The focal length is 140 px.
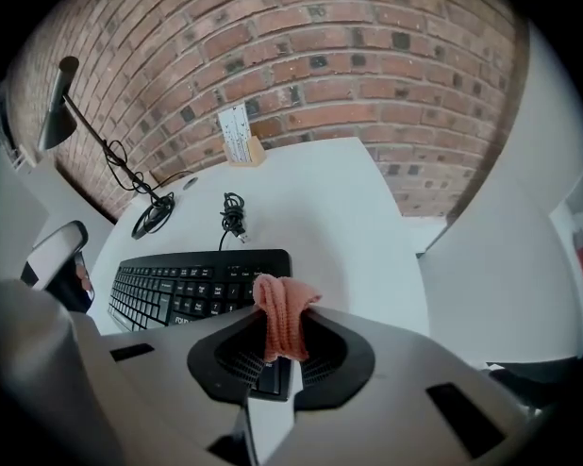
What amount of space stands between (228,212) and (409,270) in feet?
0.74

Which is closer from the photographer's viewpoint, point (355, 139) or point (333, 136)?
point (355, 139)

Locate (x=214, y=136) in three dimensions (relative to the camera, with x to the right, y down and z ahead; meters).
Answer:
(-0.217, -0.278, 0.329)

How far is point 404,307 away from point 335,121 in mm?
393

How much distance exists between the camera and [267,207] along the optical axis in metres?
0.21

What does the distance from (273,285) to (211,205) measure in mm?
240

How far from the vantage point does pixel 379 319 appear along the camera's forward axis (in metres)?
0.10

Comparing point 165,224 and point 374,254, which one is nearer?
point 374,254

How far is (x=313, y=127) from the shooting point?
31.3cm

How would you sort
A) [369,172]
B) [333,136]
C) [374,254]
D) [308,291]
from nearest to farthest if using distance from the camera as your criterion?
[308,291]
[374,254]
[369,172]
[333,136]

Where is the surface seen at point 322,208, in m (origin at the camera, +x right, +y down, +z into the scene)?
(0.041, -0.033, 0.186)

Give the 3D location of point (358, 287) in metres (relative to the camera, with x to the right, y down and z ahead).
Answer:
(0.063, 0.050, 0.121)

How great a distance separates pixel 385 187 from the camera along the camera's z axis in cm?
18.1

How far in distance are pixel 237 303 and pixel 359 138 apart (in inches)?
17.41

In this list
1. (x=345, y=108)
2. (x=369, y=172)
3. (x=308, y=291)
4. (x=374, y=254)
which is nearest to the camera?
(x=308, y=291)

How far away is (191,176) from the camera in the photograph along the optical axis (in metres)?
0.40

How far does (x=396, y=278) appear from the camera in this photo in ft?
0.38

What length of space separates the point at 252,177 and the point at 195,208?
14.1 centimetres

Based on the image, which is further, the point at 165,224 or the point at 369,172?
the point at 165,224

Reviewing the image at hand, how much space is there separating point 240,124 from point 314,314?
0.36m

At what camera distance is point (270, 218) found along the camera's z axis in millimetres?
197

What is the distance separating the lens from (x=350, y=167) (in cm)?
22.5

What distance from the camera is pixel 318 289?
13.0 cm
